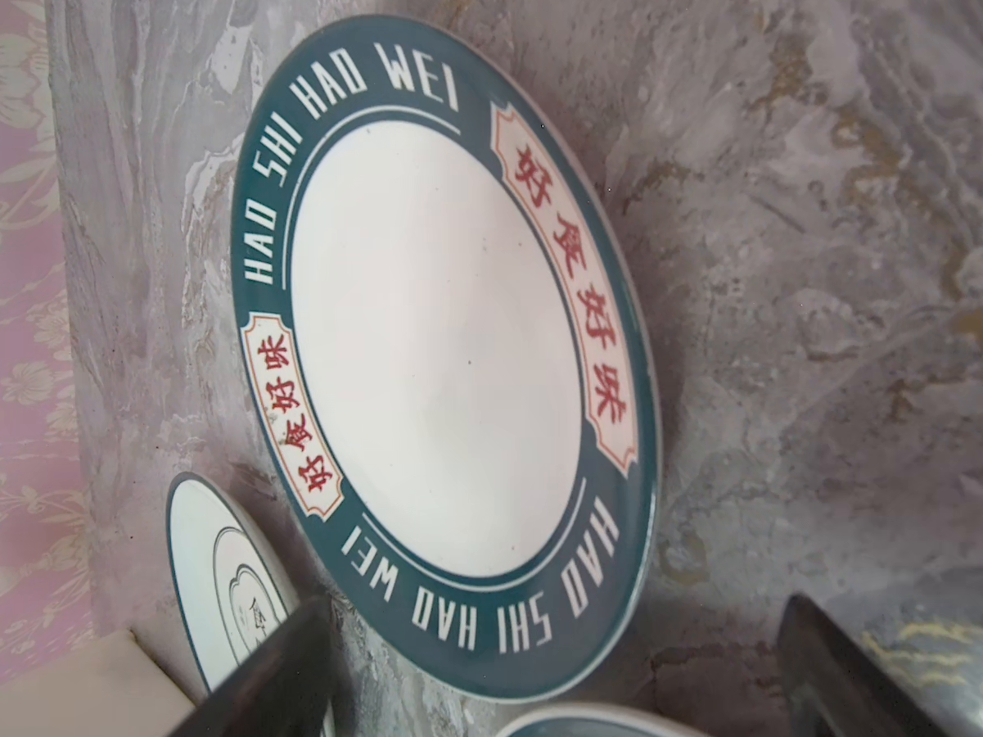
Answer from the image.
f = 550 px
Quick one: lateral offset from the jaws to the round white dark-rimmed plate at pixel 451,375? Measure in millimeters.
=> 28 mm left
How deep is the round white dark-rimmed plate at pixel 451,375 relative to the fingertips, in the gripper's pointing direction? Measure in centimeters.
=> 7.7 cm
